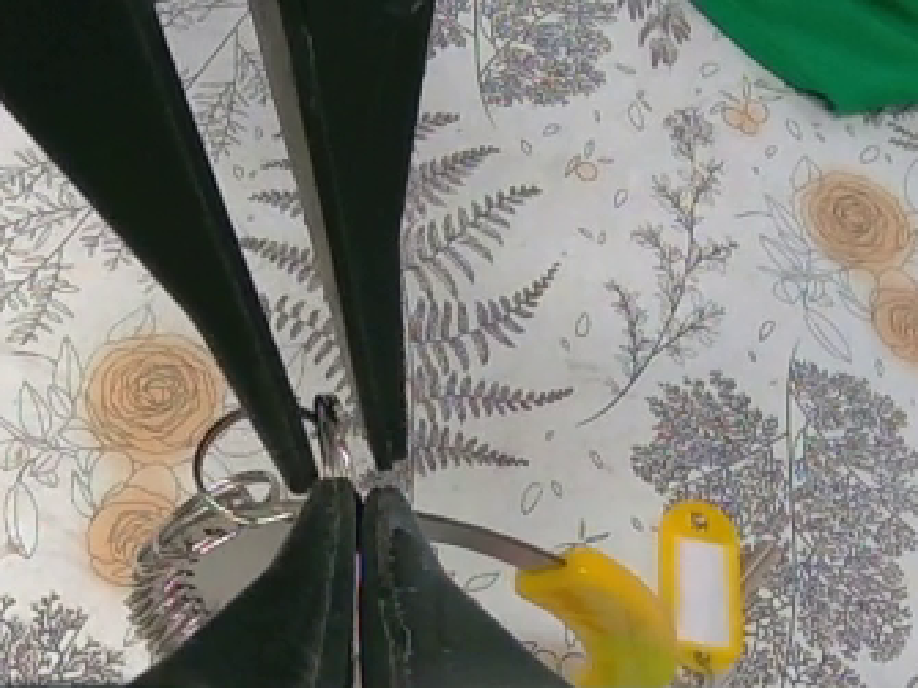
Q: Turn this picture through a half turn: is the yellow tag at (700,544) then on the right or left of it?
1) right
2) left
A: 2)
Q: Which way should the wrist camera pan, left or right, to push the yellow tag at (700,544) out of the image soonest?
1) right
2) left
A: 2)
